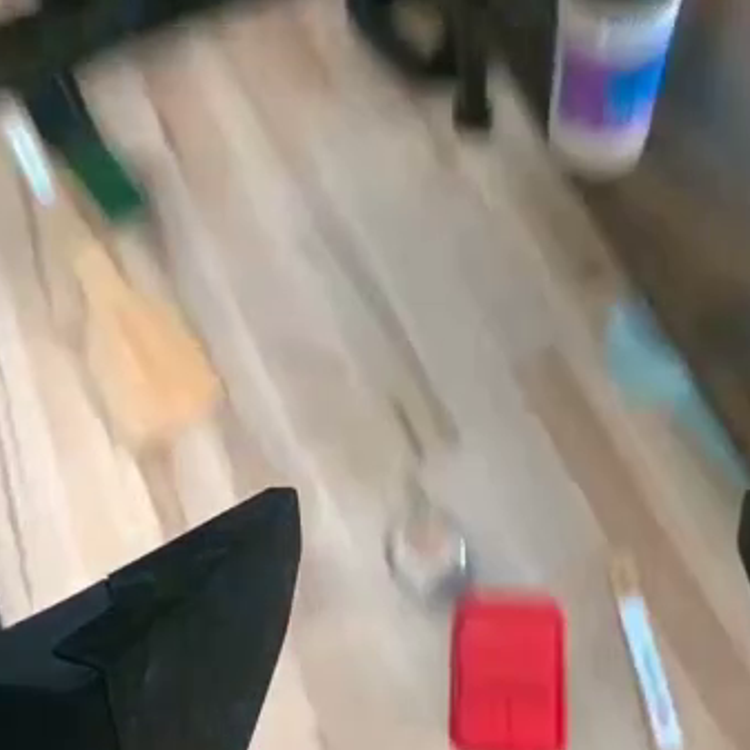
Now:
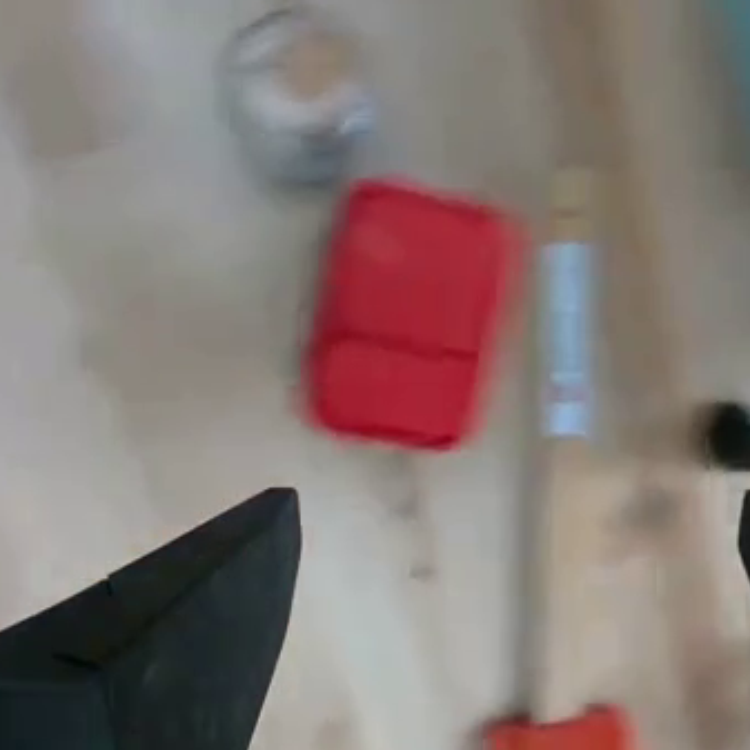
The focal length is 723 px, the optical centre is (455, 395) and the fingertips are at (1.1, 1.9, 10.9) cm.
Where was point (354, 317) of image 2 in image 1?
[473, 677]
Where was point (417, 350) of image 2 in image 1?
[517, 692]
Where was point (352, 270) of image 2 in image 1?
[467, 649]
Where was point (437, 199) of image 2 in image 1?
[515, 593]
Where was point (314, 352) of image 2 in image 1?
[452, 704]
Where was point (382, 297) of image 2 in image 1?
[488, 661]
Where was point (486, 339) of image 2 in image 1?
[561, 678]
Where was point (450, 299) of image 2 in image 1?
[534, 655]
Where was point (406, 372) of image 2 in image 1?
[513, 708]
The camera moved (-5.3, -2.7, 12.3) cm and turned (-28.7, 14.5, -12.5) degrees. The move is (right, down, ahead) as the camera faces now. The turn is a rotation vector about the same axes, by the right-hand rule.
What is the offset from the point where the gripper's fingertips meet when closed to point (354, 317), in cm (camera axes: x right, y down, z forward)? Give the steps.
Match in image 1: (473, 677)
Lens distortion: small
Without the rotation = (473, 677) rotated by (28.7, -14.5, 12.5) degrees = (268, 282)
Disparity in x = 268 - 354 = -86 px
Pixels from centre = 268 - 455 = -187 px
Depth = (focal length * move right - pixels from centre * move ahead) / disparity = (723 * (-5.3) - (-187) * 12.3) / (-86) = (-3831.9 - (-2300.1)) / (-86) = -1531.8 / (-86) = 17.8 cm
Right of the camera = (x - centre x) * depth / focal length = (354 - 455) * 17.8 / 723 = -2.5 cm
Down from the camera = (y - centre y) * depth / focal length = (317 - 395) * 17.8 / 723 = -1.9 cm
From the fingertips = (right, down, depth) - fingertips = (-2.5, -1.9, 17.8) - (1.1, 1.9, 10.9) = (-3.6, -3.8, 6.9) cm
Between the fingers? no
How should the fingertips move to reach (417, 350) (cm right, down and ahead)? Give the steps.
Match in image 1: (517, 692)
Lens distortion: small
Without the rotation = (517, 692) rotated by (28.7, -14.5, 12.5) degrees = (309, 303)
Disparity in x = 309 - 417 = -108 px
Pixels from centre = 309 - 455 = -146 px
Depth = (focal length * move right - pixels from centre * move ahead) / disparity = (723 * (-5.3) - (-146) * 12.3) / (-108) = (-3831.9 - (-1795.8)) / (-108) = -2036.1 / (-108) = 18.9 cm
Right of the camera = (x - centre x) * depth / focal length = (417 - 455) * 18.9 / 723 = -1.0 cm
Down from the camera = (y - centre y) * depth / focal length = (350 - 395) * 18.9 / 723 = -1.2 cm
From the fingertips = (right, down, depth) - fingertips = (-1.0, -1.2, 18.9) - (1.1, 1.9, 10.9) = (-2.1, -3.1, 8.0) cm
Between the fingers? no
